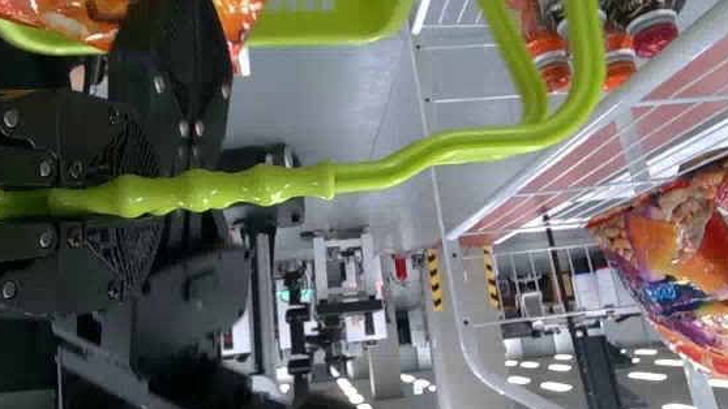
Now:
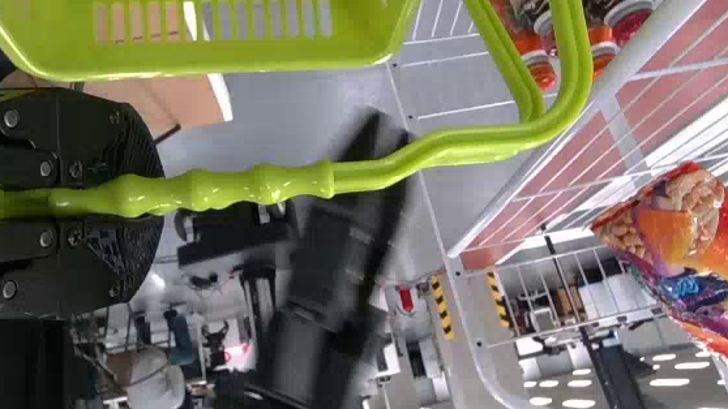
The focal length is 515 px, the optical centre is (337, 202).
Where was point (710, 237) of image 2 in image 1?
[693, 250]
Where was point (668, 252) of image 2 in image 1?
[653, 258]
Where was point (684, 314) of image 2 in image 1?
[659, 317]
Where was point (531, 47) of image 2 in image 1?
[553, 47]
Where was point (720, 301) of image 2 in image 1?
[694, 309]
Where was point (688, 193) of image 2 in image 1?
[678, 206]
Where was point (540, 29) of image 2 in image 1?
[563, 31]
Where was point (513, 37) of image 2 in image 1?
[534, 34]
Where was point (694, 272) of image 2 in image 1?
[674, 280]
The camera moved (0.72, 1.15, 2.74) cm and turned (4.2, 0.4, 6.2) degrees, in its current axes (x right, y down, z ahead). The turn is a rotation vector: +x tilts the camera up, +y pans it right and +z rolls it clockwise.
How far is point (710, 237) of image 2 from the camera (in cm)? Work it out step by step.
Same point in image 1: (693, 250)
Lens distortion: small
Without the rotation = (693, 250) rotated by (-4.2, -0.4, -6.2) degrees = (695, 249)
Disparity in x = 695 - 710 = -15 px
Pixels from centre = 695 - 337 = 358 px
Depth = (focal length * move right - pixels from centre * move ahead) / disparity = (515 * 0.72 - 358 * 2.74) / (-15) = (370.8 - 980.92) / (-15) = -610.12 / (-15) = 40.7 cm
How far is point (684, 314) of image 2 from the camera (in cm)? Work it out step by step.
Same point in image 1: (659, 317)
Lens distortion: small
Without the rotation = (659, 317) rotated by (-4.2, -0.4, -6.2) degrees = (672, 321)
Disparity in x = 672 - 684 = -12 px
Pixels from centre = 672 - 337 = 335 px
Depth = (focal length * move right - pixels from centre * move ahead) / disparity = (515 * 0.72 - 335 * 2.74) / (-12) = (370.8 - 917.9) / (-12) = -547.1 / (-12) = 45.6 cm
